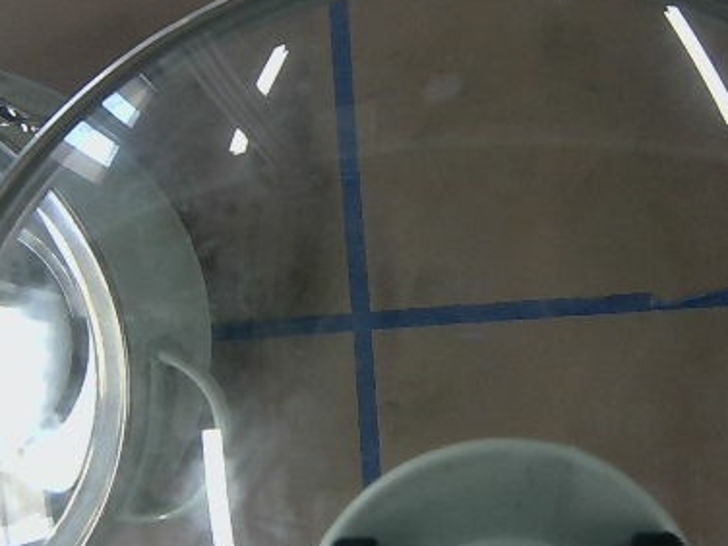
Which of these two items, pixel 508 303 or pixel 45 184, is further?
pixel 508 303

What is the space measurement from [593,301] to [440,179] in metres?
0.10

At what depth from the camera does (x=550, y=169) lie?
450mm

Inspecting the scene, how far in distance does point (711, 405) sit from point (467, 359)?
0.13 m

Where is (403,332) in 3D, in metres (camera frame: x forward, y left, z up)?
(0.468, -0.021, -0.031)

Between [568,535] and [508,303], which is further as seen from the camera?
[508,303]

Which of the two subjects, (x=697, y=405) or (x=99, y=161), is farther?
(x=697, y=405)

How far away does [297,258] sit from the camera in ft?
1.48

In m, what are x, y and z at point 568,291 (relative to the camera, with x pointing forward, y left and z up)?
(0.458, -0.106, -0.010)

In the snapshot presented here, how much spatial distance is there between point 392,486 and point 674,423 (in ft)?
1.20

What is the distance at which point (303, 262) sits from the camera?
453 millimetres

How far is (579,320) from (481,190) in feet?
0.28

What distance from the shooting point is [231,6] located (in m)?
0.18

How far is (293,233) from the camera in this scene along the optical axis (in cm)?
45.1

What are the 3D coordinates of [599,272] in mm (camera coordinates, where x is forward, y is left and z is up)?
(459, -123, 0)

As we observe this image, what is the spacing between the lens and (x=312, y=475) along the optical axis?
43.8 cm

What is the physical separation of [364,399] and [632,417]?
142 mm

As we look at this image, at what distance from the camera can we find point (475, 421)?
18.70 inches

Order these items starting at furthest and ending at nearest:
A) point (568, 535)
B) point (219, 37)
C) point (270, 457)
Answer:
point (270, 457) > point (219, 37) > point (568, 535)

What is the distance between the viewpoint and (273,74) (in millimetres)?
200

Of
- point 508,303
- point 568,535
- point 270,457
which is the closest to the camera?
point 568,535

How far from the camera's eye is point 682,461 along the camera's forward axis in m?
0.47
